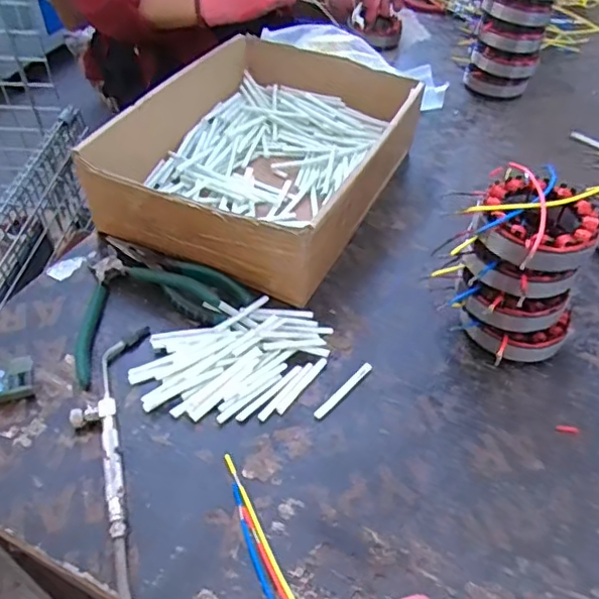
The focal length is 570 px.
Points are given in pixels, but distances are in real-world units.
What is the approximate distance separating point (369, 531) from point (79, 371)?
250 mm

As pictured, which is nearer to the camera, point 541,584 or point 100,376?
point 541,584

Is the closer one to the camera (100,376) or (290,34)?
(100,376)

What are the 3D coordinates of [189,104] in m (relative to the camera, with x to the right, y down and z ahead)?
(-0.123, -0.217, 0.632)

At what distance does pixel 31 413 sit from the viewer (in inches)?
16.70

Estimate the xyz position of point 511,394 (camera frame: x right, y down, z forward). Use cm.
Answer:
(16.9, 7.6, 45.3)

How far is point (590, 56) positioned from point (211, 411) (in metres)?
0.82

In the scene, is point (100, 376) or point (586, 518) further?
point (100, 376)

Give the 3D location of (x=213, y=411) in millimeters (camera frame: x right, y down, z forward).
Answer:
(-65, 85, 429)

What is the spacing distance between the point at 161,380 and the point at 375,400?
6.59 inches

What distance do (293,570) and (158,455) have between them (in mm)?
125

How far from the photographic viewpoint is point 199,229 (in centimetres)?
49.5

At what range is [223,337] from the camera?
18.15 inches

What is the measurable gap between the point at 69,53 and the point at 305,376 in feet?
3.16

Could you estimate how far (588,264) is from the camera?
568 mm

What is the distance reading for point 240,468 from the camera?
401 mm

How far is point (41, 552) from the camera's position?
359mm

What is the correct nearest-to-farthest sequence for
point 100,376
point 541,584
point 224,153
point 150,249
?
point 541,584 → point 100,376 → point 150,249 → point 224,153

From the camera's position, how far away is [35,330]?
474mm

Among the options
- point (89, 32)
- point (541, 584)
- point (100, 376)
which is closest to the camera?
point (541, 584)

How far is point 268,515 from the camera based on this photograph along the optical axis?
379 mm

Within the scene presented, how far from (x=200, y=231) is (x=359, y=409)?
0.20m

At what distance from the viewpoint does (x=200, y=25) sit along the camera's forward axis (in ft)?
2.92
